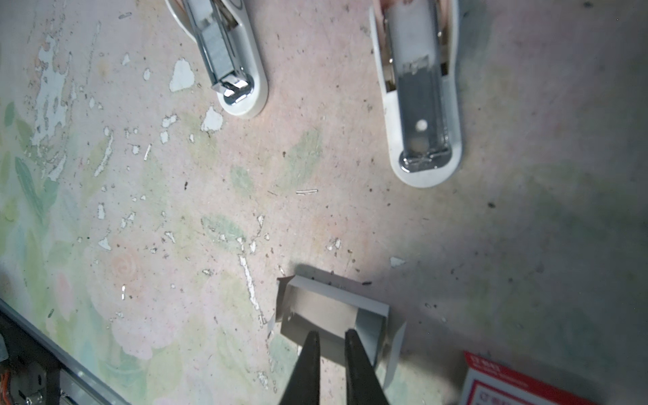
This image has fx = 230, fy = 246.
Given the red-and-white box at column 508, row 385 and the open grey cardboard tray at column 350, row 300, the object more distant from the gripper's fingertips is the red-and-white box.
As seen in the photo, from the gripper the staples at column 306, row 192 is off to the left.
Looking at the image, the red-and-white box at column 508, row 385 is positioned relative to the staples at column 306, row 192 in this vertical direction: down.
